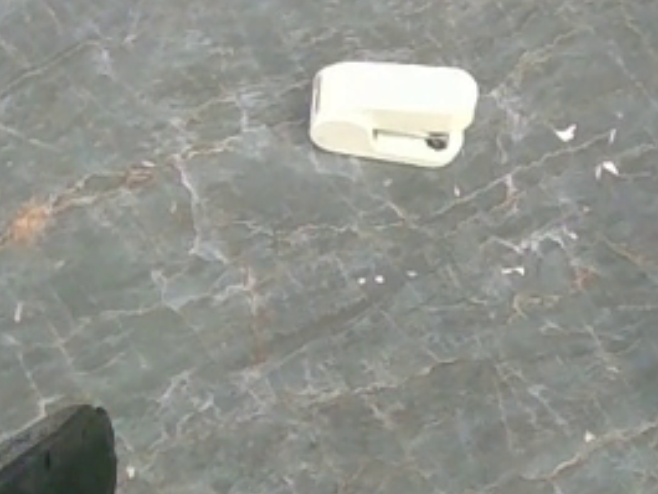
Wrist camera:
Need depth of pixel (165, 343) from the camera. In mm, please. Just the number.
403
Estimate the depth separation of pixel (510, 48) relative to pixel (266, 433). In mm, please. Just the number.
102
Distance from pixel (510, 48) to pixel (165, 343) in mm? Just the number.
214
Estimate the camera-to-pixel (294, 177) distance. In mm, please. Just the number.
444
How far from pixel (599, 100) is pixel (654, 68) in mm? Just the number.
39
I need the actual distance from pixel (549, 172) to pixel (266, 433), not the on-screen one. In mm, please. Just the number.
173
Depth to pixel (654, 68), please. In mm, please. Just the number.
506
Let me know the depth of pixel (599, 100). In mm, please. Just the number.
491
